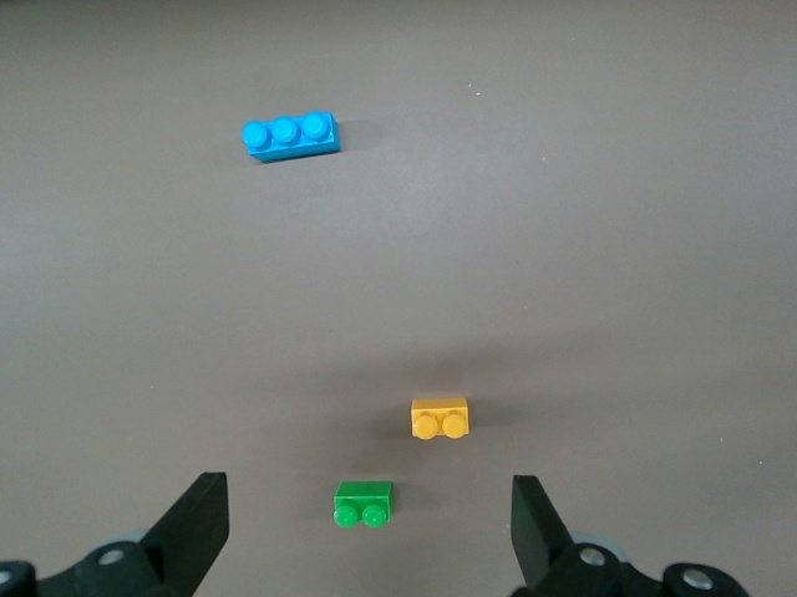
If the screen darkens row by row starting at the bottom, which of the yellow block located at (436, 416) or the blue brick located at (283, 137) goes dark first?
The yellow block.
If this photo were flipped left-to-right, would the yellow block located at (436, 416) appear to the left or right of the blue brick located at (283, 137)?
Left.
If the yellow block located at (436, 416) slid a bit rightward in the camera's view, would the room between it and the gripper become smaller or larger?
Larger.
